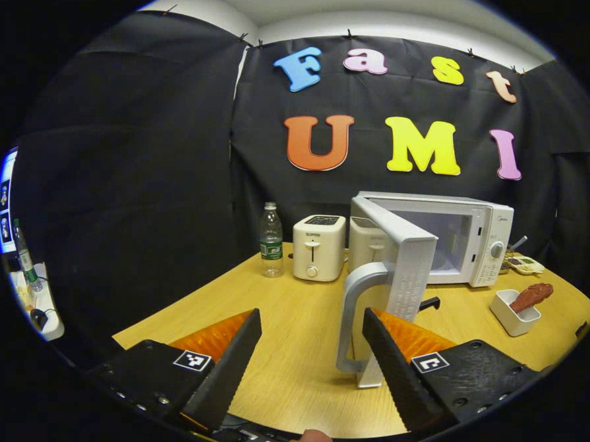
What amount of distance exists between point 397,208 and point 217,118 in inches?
33.05

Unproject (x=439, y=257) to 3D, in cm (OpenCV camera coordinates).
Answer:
(36.0, 10.6, 43.3)

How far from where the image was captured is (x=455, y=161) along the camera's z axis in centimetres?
66.6

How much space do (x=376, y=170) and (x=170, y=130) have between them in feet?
2.74

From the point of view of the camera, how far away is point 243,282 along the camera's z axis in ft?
1.62

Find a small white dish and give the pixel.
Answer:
(511, 316)

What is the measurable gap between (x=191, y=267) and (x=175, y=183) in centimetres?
38.4

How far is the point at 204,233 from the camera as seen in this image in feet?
2.69

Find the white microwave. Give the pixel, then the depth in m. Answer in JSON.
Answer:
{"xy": [483, 240], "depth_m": 0.330}

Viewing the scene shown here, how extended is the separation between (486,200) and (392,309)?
90.4cm

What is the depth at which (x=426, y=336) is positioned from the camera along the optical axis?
8.5cm

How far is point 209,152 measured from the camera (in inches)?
31.21

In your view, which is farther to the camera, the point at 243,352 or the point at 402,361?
the point at 243,352

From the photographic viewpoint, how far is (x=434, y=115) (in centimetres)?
66.4

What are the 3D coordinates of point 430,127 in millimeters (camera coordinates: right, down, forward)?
(566, -463, 684)

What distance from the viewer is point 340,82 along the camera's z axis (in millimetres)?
763

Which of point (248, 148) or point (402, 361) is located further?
point (248, 148)

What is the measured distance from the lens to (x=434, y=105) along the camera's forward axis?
651mm

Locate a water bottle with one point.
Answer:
[271, 240]

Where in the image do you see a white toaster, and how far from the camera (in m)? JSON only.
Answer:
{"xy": [318, 247], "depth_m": 0.478}

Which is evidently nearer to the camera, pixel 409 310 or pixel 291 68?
pixel 409 310
